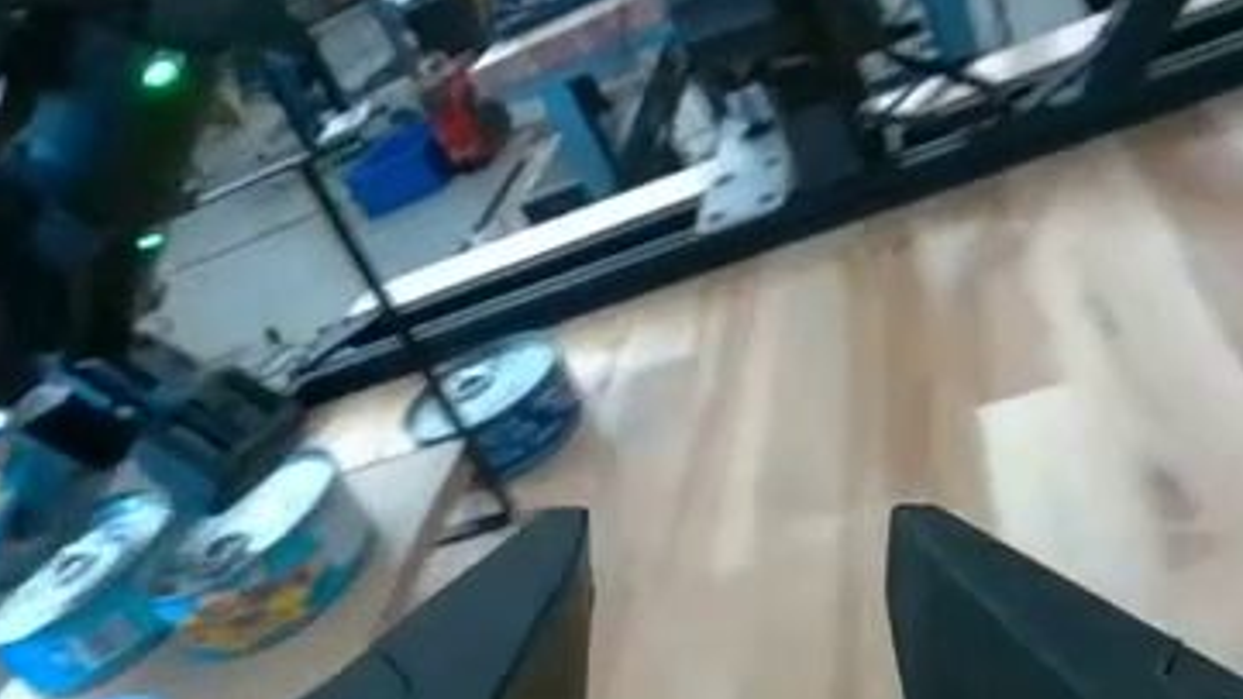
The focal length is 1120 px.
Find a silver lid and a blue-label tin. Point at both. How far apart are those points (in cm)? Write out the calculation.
Silver lid: at (105, 549), depth ≈ 44.3 cm
Blue-label tin: at (74, 628), depth ≈ 41.7 cm
Gap in the image plane ≈ 2.6 cm
Depth gap = 44.3 − 41.7 = 2.6 cm
Straight-line distance = √(gap in the image plane² + depth gap²) = √(2.6² + 2.6²) = 3.7 cm
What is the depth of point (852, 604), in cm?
35.4
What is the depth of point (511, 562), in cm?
8.9
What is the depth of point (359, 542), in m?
0.418
